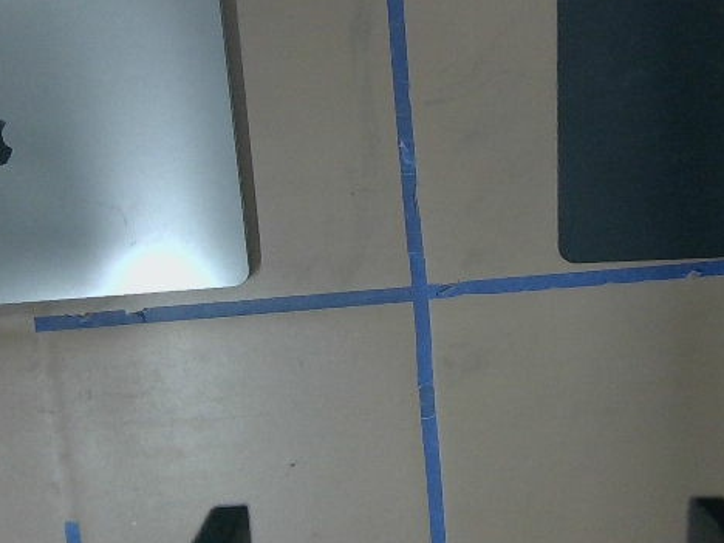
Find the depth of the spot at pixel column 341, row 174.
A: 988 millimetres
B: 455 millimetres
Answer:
B
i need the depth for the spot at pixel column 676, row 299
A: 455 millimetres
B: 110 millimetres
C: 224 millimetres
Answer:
A
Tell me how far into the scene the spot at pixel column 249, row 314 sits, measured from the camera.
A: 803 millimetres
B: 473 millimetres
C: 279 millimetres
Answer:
B
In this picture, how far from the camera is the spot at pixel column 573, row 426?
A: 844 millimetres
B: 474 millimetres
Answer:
B
